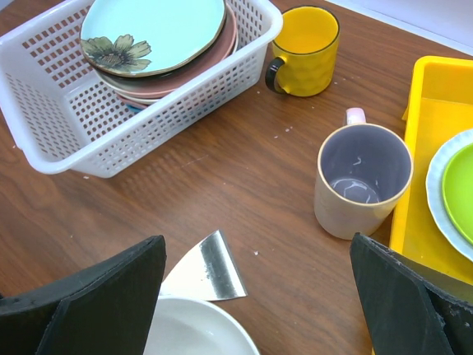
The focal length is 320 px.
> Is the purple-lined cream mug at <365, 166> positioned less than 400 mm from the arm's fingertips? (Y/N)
Y.
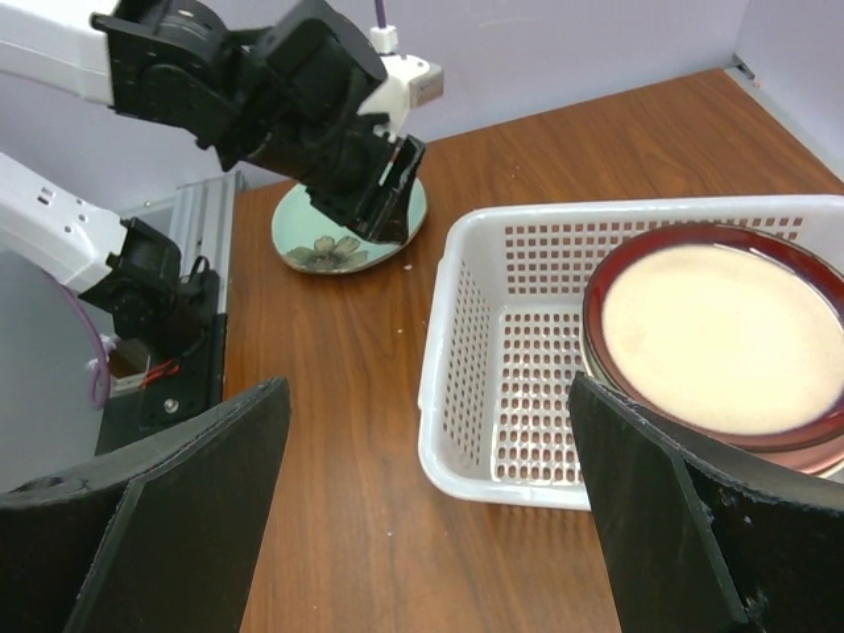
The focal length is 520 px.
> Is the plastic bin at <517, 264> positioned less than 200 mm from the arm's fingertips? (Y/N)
N.
